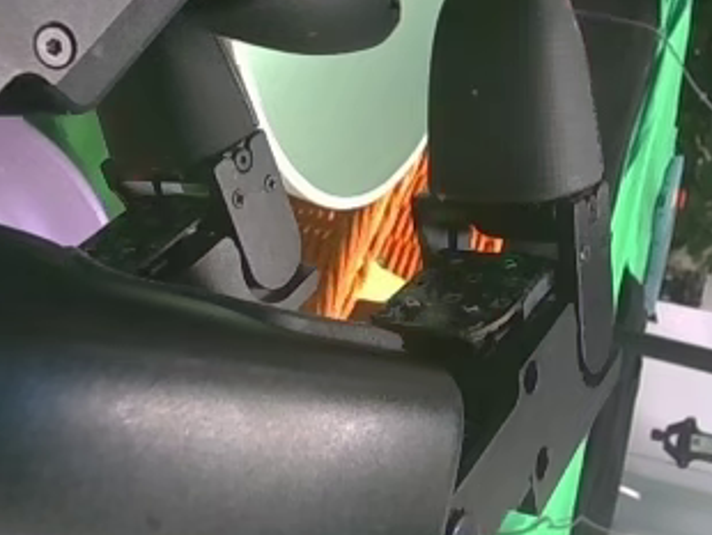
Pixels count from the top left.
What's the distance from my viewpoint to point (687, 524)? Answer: 61.6 in
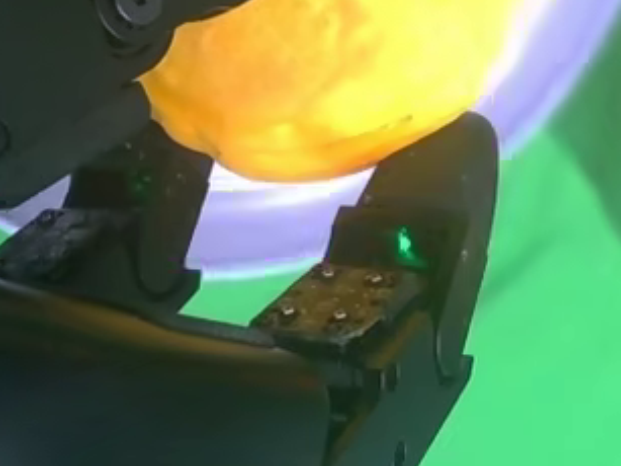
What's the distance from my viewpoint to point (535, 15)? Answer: 8.4 in
